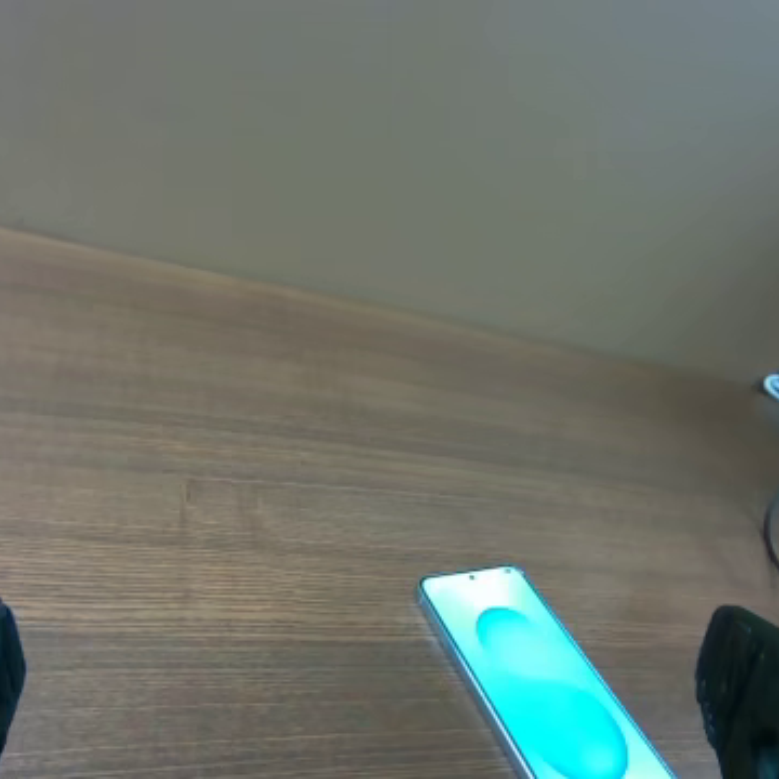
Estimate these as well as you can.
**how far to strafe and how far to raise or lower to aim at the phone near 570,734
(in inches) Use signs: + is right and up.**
[3.5, -7.9]

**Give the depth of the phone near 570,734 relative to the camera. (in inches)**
12.1

